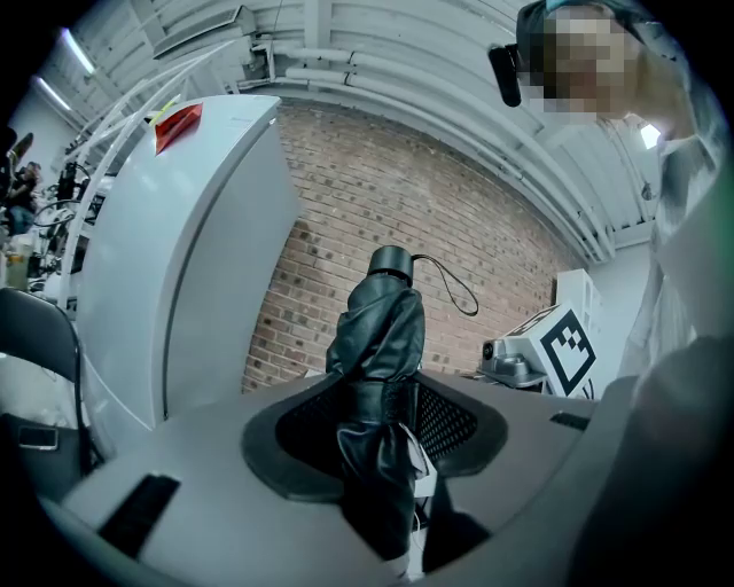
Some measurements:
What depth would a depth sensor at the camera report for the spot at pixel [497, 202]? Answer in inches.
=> 43.0
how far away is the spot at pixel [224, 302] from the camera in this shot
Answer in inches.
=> 17.1
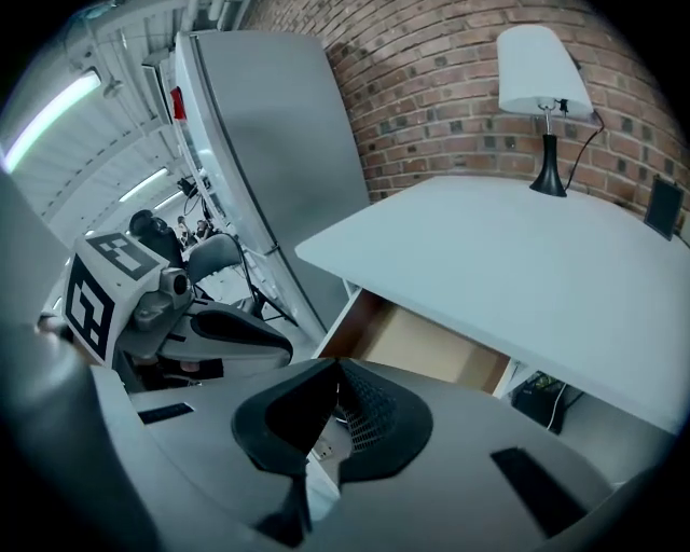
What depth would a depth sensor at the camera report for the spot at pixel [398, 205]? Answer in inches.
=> 11.8
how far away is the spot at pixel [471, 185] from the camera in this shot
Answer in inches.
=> 12.6
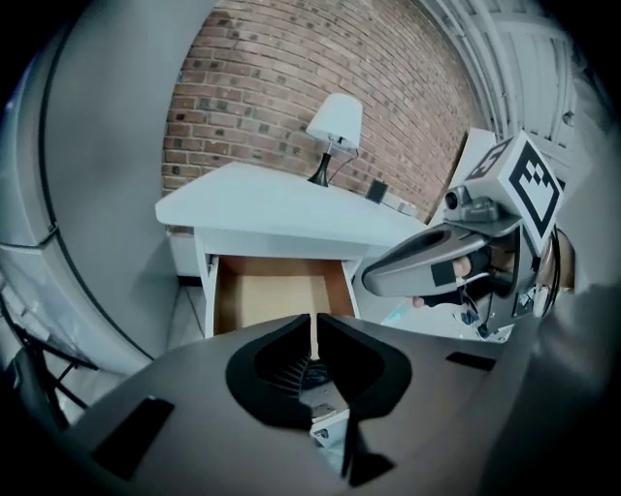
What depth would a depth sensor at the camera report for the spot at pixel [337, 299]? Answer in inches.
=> 14.2
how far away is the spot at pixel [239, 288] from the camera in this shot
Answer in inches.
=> 12.3
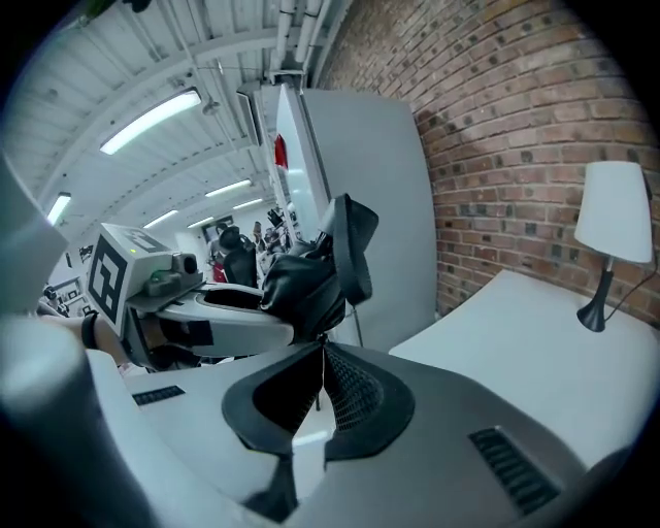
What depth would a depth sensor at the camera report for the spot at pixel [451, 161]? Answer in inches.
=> 18.5
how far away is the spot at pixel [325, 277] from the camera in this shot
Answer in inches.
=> 4.4
